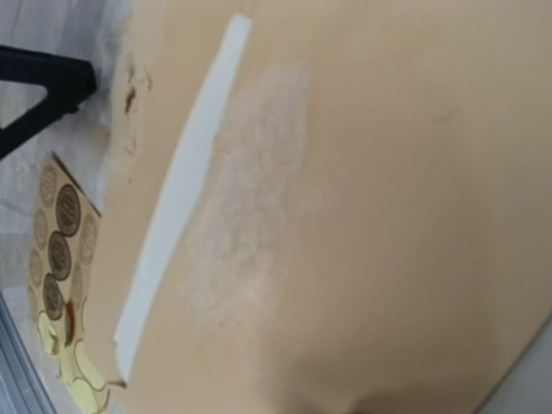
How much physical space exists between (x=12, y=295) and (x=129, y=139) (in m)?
0.228

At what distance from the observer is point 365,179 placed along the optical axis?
3.62 inches

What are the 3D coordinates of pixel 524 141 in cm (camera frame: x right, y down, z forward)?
(4.6, -1.2, 7.3)

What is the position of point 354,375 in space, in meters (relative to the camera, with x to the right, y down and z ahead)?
(0.019, 0.038, 0.095)

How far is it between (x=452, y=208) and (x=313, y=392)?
5.6 centimetres

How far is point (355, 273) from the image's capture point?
9.4cm

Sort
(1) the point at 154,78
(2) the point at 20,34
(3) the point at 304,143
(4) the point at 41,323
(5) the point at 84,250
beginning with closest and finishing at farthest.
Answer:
(3) the point at 304,143 → (1) the point at 154,78 → (5) the point at 84,250 → (4) the point at 41,323 → (2) the point at 20,34

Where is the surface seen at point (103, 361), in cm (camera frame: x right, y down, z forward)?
(-7.6, 6.9, 18.4)

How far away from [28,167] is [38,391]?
0.513 ft

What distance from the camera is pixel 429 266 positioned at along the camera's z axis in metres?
0.084

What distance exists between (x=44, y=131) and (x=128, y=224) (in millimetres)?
133

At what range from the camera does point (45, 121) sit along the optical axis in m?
0.162

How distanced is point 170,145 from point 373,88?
76mm

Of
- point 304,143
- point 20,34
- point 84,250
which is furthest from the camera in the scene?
point 20,34

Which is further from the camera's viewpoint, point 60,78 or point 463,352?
point 60,78

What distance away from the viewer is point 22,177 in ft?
0.932

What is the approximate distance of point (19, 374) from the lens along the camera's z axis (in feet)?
1.010

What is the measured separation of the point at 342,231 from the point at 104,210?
12.0cm

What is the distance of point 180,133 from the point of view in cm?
13.8

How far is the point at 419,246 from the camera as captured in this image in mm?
85

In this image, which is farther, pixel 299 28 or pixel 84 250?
pixel 84 250

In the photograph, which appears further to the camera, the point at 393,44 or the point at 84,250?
the point at 84,250

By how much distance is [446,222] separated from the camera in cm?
8.1
